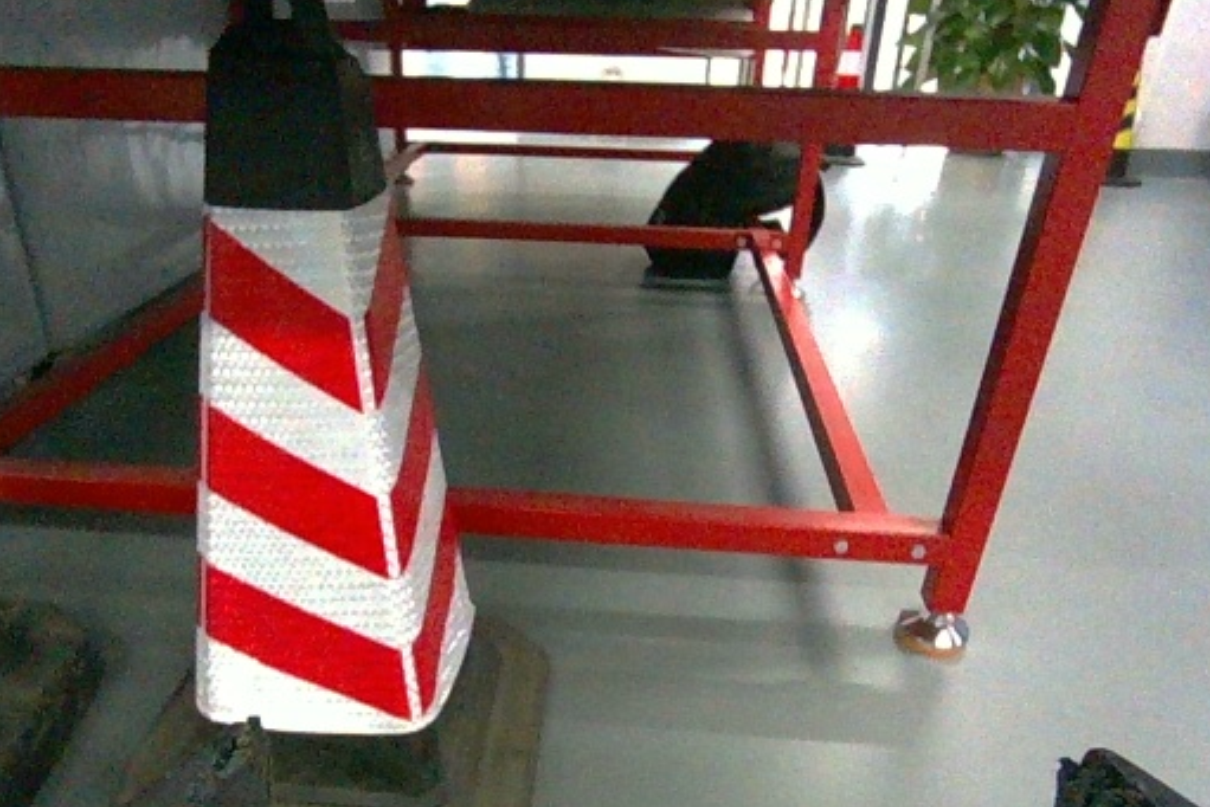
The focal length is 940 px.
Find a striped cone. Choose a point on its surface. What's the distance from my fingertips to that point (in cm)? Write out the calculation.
Where the fingertips would meet: at (622, 742), depth ≈ 10.1 cm
Striped cone: at (332, 590), depth ≈ 73.3 cm
Forward = object depth − fingertip depth = 73.3 − 10.1 = 63.2 cm
Right of the fingertips ≈ -16.9 cm
Down from the fingertips ≈ 2.4 cm
Distance = √(forward² + right² + down²) = √(63.2² + (-16.9)² + 2.4²) = 65.5 cm
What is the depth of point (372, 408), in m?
0.673
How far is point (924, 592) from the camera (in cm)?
104.6
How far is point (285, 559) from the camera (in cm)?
72.5
